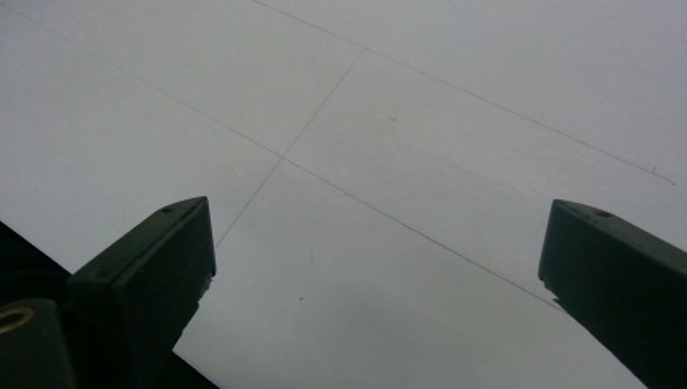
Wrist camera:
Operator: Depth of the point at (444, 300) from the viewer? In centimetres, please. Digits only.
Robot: 16.8
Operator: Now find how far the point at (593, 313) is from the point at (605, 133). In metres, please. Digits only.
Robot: 0.162
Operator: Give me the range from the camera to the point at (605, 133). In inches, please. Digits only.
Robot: 7.8
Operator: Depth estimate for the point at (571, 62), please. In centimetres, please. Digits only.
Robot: 21.7
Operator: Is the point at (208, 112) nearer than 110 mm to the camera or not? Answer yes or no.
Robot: No
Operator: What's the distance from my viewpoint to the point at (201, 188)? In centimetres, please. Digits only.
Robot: 19.4
